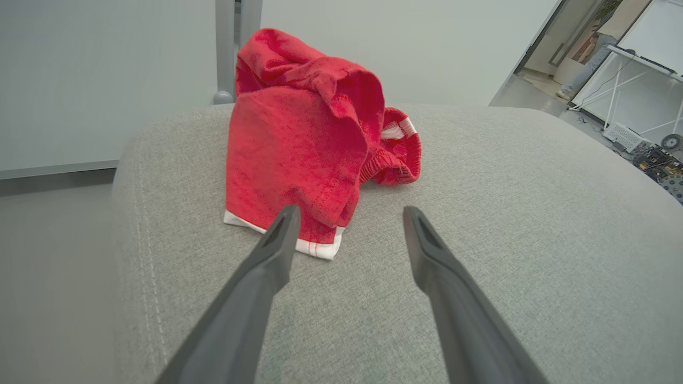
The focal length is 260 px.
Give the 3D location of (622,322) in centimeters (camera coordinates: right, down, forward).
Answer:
(24.1, 11.1, 20.9)

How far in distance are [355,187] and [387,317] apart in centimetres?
8.5

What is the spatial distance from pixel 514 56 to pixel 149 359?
4.126 feet

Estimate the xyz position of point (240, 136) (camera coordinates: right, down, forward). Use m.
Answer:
(-0.078, -0.044, 0.201)

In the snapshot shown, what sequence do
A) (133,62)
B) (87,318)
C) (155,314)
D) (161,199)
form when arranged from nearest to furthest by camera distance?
(155,314), (161,199), (87,318), (133,62)

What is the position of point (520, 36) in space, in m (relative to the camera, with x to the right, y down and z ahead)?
(0.625, -0.547, 0.880)

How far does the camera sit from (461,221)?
243mm

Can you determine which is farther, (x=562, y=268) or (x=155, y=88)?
(x=155, y=88)

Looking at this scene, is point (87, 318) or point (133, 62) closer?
point (87, 318)

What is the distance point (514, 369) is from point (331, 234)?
14.0cm

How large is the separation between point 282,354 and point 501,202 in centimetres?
26.4

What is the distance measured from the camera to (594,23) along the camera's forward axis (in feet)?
10.726

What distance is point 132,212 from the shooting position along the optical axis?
211 millimetres

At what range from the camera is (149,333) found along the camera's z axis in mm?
154

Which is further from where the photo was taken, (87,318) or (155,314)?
(87,318)

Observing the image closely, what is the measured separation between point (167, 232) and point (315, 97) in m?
0.146

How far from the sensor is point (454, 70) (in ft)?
2.792

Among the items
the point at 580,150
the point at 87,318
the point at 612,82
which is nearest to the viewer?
the point at 87,318

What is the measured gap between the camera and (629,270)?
0.867 ft

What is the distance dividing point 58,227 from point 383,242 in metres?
0.643

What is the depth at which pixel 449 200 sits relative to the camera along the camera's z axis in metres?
0.262

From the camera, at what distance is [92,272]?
0.445 m

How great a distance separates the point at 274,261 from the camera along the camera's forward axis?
81 mm
